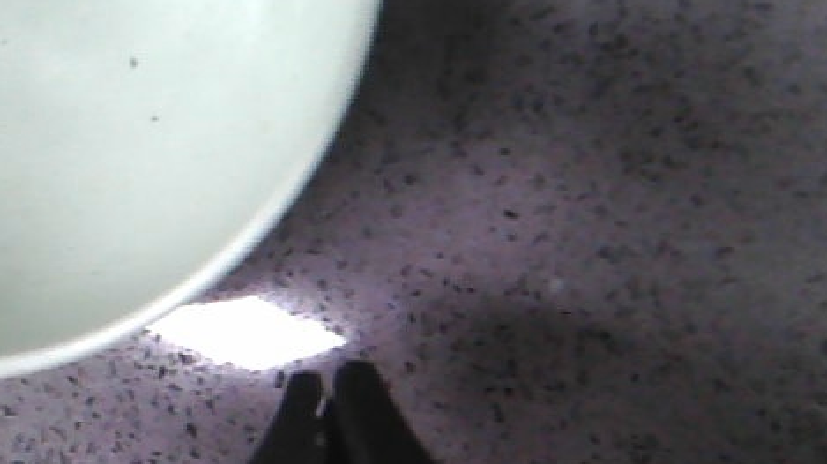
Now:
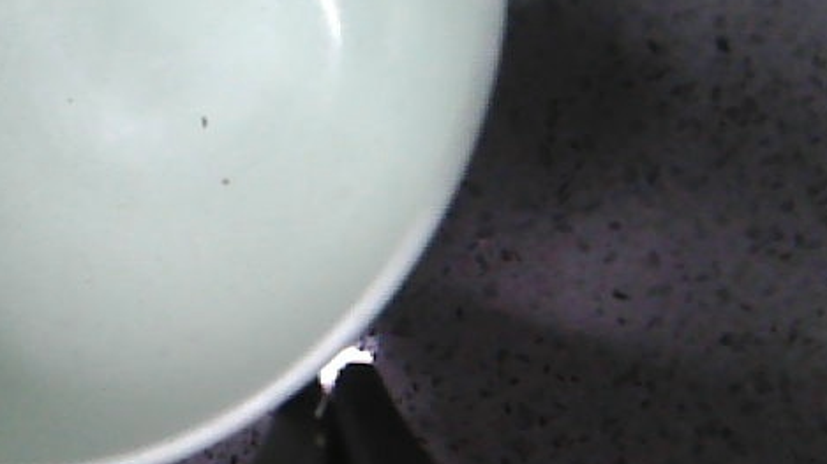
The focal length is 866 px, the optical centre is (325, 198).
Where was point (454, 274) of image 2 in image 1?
[362, 199]
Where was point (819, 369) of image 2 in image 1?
[683, 275]
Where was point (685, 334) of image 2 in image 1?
[566, 247]
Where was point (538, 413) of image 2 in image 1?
[437, 322]
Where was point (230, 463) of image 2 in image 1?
[158, 373]
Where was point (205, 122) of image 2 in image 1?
[134, 63]
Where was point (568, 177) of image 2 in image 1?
[464, 108]
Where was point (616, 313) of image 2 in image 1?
[507, 230]
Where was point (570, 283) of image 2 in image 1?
[466, 204]
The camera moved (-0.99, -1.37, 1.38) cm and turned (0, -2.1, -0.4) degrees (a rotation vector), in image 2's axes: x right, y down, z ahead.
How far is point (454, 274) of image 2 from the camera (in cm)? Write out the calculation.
Match in image 1: (362, 199)
Lens distortion: small
With the camera's turn undone = (362, 199) rotated by (0, 2.1, 0.4) degrees = (394, 199)
Shift in y = 199 - 274 = -75 px
Pixels from centre = 199 - 198 = 1 px
Depth = (focal length * move down - pixels from centre * move ahead) / shift = (866 * (-1.37) - 1 * 1.38) / (-75) = (-1186.42 - 1.38) / (-75) = -1187.8 / (-75) = 15.8 cm
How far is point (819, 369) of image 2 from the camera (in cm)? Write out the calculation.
Match in image 1: (683, 275)
Lens distortion: small
With the camera's turn undone = (683, 275) rotated by (0, 2.1, 0.4) degrees = (720, 279)
Shift in x = 720 - 819 = -99 px
Pixels from centre = 720 - 325 = 395 px
Depth = (focal length * move right - pixels from centre * move ahead) / shift = (866 * (-0.99) - 395 * 1.38) / (-99) = (-857.34 - 545.1) / (-99) = -1402.44 / (-99) = 14.2 cm
